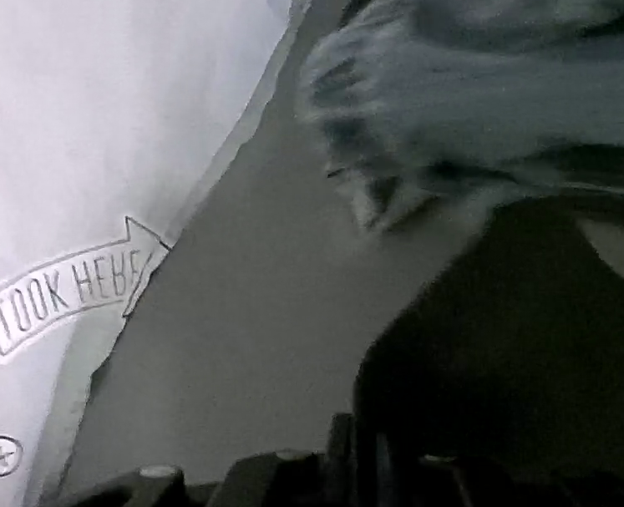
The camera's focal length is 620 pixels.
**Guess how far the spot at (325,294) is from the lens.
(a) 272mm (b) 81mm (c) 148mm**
a

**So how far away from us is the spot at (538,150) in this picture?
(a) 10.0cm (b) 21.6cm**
a

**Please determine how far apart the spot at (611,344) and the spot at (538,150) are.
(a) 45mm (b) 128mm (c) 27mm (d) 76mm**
d

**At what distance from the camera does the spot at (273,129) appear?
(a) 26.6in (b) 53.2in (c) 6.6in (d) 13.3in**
d

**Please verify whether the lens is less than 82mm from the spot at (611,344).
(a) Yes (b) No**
b

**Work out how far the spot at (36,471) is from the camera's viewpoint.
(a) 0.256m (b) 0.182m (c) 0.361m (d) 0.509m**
c

